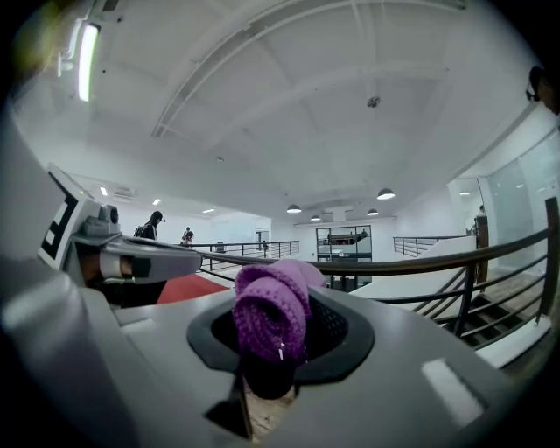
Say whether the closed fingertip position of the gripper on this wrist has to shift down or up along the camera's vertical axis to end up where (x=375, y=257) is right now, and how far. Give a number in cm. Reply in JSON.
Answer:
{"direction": "down", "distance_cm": 211.6}

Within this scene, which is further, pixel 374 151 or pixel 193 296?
pixel 374 151

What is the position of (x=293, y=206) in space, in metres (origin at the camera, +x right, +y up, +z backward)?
(0.325, 0.469, -4.555)

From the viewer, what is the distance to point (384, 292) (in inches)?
63.23

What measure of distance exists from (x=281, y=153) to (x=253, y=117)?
1463 mm

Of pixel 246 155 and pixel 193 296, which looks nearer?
pixel 193 296

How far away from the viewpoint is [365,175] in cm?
428.0

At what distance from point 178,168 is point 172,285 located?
2937mm

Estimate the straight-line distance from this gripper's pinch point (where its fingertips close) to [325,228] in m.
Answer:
8.485

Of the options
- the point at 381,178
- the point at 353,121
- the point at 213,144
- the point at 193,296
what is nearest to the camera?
the point at 193,296

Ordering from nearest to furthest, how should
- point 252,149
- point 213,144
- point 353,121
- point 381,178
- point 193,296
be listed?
point 193,296
point 353,121
point 213,144
point 252,149
point 381,178

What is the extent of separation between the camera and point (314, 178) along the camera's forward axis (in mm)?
4776

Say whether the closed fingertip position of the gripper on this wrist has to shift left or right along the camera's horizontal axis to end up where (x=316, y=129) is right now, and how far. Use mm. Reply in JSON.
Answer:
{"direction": "right", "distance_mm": 772}

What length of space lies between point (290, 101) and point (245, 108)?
2.854ft

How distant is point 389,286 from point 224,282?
3.890 metres

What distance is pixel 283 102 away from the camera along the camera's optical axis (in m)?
1.920

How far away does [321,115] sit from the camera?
2.362 metres

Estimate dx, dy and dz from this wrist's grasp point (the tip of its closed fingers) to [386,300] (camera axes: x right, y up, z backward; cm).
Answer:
(57.3, -39.9, -44.3)

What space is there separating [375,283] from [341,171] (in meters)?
3.789

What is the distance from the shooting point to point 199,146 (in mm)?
2835

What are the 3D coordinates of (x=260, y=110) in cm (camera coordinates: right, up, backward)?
(-46.8, 212.0, -210.3)

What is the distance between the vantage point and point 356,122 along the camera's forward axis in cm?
238.3

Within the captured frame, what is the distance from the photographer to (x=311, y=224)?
8301 mm

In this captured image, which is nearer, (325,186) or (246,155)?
(246,155)

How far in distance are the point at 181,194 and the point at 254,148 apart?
225.2 centimetres

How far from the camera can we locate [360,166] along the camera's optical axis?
12.723 ft

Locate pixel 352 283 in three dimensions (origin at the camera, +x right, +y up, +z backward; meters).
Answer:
(4.095, -3.848, -6.953)
